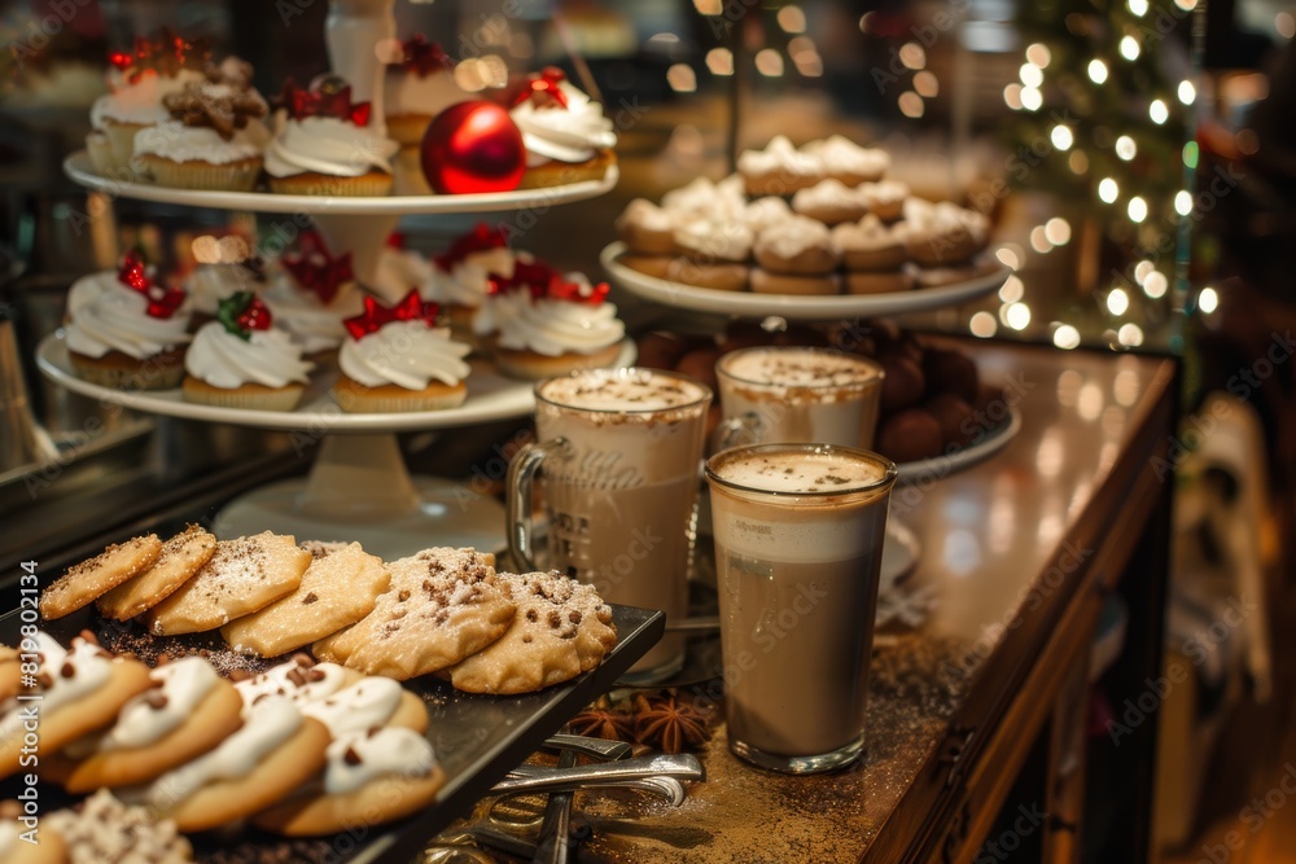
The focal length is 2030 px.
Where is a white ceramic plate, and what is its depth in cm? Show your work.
Pixel: (316, 398)
Endpoints: (42, 372), (633, 362)
Size in pixels = √((633 - 42)² + (372 - 362)²) = 591 px
True size ≈ 30.6 cm
Depth = focal length · true size / size in pixels = 2030 · 30.6 / 591 = 105.1 cm
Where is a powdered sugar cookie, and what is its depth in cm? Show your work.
Pixel: (425, 617)
Endpoints: (322, 658), (506, 586)
Size in pixels = √((506 - 322)² + (658 - 586)²) = 198 px
True size ≈ 7.8 cm
Depth = focal length · true size / size in pixels = 2030 · 7.8 / 198 = 80.0 cm
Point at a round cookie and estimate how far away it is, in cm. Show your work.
Pixel: (240, 771)
Endpoints: (128, 802), (323, 727)
Size in pixels = √((323 - 128)² + (802 - 727)²) = 209 px
True size ≈ 7.0 cm
Depth = focal length · true size / size in pixels = 2030 · 7.0 / 209 = 68.0 cm
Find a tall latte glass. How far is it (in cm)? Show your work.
Pixel: (797, 597)
Endpoints: (795, 771), (800, 444)
Size in pixels = √((800 - 795)² + (771 - 444)²) = 327 px
True size ≈ 13.9 cm
Depth = focal length · true size / size in pixels = 2030 · 13.9 / 327 = 86.3 cm
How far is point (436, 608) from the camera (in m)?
0.806
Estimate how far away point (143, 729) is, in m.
0.684
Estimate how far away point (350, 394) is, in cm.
106.0
